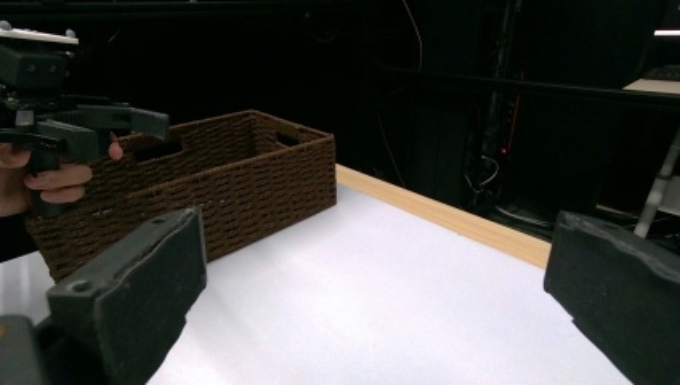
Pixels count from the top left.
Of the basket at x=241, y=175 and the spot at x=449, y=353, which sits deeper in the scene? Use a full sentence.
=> As for the basket at x=241, y=175 and the spot at x=449, y=353, the farther away is the basket at x=241, y=175.
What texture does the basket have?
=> It has a woven texture.
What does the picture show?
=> A brown basket sits on a white table with a wooden edge, while a hand holds a dark gripper device at the left.
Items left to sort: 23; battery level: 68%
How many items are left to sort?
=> There are 23 items left to sort.
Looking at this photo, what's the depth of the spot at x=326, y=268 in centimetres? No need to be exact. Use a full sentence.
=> From the viewpoint of this photo, the spot at x=326, y=268 is 44 centimeters away.
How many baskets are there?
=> One basket
